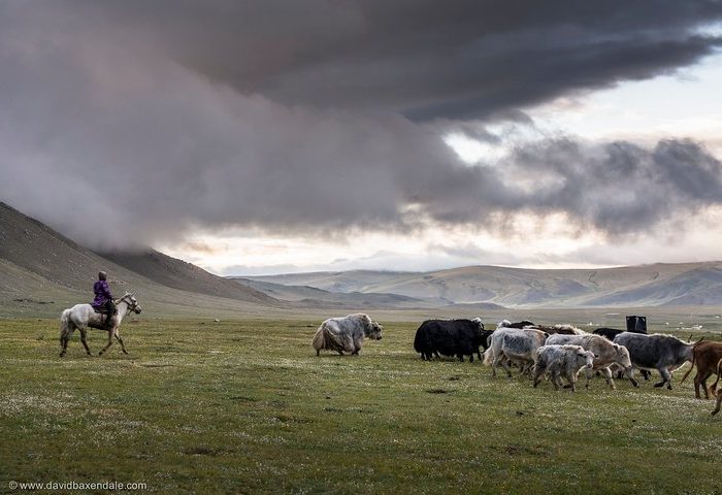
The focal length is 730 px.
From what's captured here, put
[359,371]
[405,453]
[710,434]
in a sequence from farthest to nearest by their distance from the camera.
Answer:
1. [359,371]
2. [710,434]
3. [405,453]

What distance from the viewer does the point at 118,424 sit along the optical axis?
18.8 metres

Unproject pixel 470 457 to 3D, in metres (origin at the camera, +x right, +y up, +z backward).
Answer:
(2.59, -4.94, -17.14)

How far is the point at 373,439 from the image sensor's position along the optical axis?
1848 cm

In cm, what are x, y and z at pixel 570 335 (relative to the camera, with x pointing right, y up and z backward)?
(972, -408, -3369)

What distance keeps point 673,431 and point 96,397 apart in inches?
680

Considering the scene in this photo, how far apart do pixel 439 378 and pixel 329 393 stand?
754 cm

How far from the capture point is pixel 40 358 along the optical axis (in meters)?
33.8

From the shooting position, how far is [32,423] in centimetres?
1838

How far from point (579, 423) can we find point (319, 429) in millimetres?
7939

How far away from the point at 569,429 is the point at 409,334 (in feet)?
175

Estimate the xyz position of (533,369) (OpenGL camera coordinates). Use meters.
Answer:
(7.20, -5.10, -30.34)

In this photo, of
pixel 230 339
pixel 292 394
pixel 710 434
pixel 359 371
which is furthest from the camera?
pixel 230 339

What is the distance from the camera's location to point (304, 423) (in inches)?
801

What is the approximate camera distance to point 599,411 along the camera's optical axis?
78.1 feet

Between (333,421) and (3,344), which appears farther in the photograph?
(3,344)

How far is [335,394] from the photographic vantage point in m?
25.8

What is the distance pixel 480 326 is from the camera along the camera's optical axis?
142 ft

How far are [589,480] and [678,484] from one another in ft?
6.16

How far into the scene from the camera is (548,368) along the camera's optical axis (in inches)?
1166

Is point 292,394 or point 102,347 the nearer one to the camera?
point 292,394

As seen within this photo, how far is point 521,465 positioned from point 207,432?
308 inches
